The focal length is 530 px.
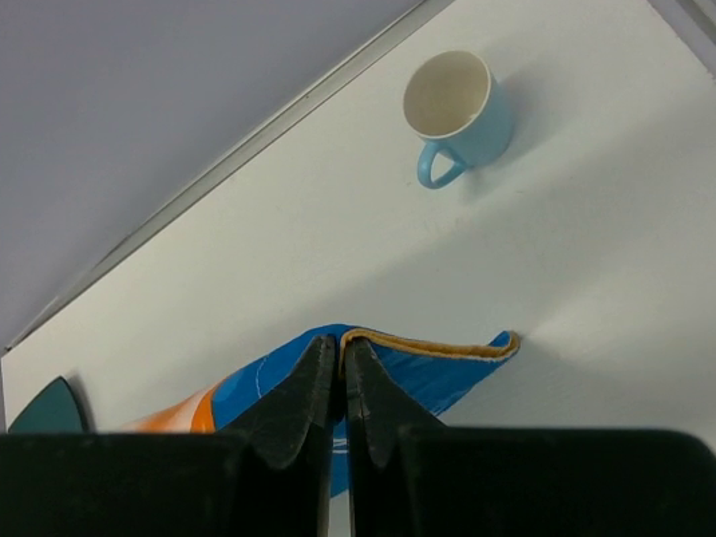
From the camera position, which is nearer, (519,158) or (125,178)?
(519,158)

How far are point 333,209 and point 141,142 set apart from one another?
0.878ft

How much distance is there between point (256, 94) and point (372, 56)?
0.497 ft

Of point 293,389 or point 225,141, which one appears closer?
point 293,389

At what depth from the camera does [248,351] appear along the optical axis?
0.639m

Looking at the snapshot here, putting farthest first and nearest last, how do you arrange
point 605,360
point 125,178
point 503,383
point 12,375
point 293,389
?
point 12,375 → point 125,178 → point 503,383 → point 605,360 → point 293,389

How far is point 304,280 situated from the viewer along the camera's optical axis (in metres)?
0.617

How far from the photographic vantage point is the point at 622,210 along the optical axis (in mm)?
457

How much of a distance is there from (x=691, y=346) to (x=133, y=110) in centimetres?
61.1

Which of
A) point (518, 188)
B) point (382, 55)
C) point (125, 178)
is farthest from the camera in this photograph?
point (125, 178)

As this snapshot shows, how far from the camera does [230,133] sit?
0.701 m

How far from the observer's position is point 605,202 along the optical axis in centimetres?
46.5

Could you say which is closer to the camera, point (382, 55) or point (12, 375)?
point (382, 55)

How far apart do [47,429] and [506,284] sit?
719 millimetres

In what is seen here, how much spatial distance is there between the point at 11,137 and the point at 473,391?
572 mm

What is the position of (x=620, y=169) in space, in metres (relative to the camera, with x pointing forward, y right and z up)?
(0.465, 0.228, 0.086)

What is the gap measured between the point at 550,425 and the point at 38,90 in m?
0.605

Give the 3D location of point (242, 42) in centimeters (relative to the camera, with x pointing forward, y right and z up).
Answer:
(58.4, -12.9, 25.3)

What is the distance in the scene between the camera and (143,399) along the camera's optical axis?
71.8 centimetres

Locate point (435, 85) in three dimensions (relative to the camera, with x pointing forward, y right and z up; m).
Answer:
(0.471, 0.069, 0.163)

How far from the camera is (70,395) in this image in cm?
77.3

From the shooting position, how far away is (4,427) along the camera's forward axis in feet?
3.004

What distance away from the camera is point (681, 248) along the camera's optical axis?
428 mm
